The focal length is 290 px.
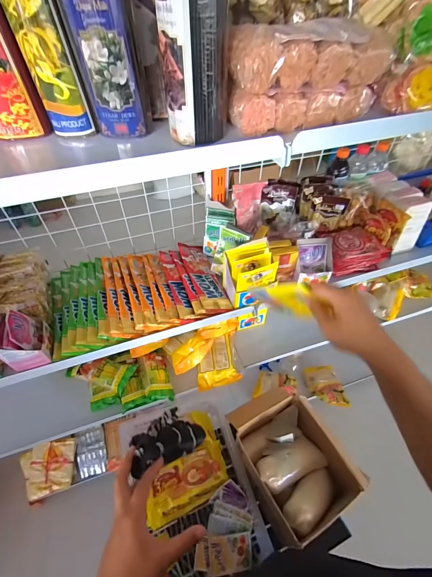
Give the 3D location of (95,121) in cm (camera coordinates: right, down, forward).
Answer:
(-17.8, -24.6, 42.2)

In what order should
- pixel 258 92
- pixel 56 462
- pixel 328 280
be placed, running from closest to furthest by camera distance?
pixel 258 92 < pixel 328 280 < pixel 56 462

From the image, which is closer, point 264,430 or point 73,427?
point 264,430

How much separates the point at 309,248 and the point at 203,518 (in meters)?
0.82

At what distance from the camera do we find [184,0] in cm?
30.1

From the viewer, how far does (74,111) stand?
40.1 cm

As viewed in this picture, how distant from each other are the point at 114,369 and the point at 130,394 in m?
0.09

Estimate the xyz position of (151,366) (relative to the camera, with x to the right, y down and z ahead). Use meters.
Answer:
(-0.207, 0.249, 0.915)

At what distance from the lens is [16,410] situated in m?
0.92

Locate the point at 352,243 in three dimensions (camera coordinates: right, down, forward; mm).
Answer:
(361, -120, 760)

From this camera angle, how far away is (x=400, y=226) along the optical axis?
2.478ft

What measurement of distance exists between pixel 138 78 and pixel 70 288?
500mm

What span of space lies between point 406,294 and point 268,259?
2.729 ft

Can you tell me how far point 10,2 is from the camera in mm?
318

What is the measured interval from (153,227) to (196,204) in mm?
137

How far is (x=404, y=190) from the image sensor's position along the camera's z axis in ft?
2.60

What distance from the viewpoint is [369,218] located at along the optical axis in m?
0.79

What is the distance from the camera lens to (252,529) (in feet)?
2.60

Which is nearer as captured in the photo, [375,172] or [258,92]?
[258,92]

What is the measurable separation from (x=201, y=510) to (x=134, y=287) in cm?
67.8

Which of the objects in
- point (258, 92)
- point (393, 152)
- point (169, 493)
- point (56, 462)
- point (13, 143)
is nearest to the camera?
point (258, 92)

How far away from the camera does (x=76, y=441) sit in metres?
1.14

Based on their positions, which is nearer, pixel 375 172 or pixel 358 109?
pixel 358 109
